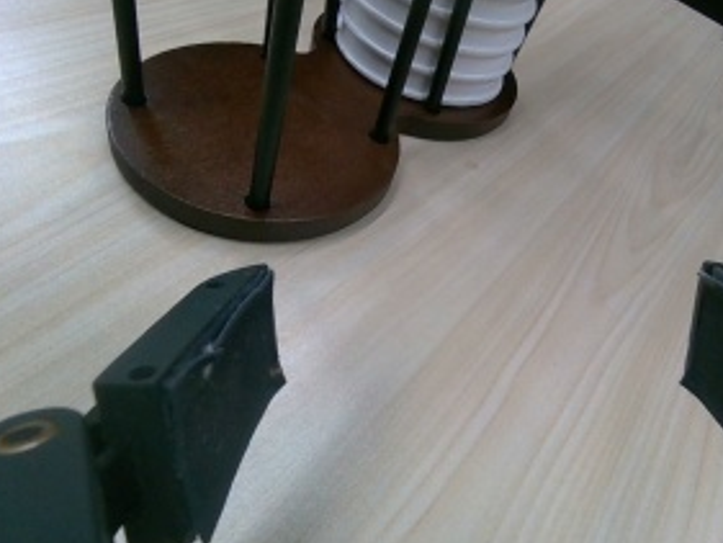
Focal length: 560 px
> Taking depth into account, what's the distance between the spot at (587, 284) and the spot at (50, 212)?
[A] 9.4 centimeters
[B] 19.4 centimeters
B
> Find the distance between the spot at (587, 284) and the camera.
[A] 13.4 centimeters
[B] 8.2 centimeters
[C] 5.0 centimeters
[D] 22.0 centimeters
D
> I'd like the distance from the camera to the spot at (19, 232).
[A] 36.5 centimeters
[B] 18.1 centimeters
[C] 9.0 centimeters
B
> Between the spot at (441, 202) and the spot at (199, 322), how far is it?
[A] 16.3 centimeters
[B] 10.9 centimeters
A
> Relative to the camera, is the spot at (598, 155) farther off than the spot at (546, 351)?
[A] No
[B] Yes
B
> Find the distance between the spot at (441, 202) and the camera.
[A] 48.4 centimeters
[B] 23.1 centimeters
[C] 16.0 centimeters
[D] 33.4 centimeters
B
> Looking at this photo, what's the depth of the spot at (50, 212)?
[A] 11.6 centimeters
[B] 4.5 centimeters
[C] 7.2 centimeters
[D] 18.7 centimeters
D
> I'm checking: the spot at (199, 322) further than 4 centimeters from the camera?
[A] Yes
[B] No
A
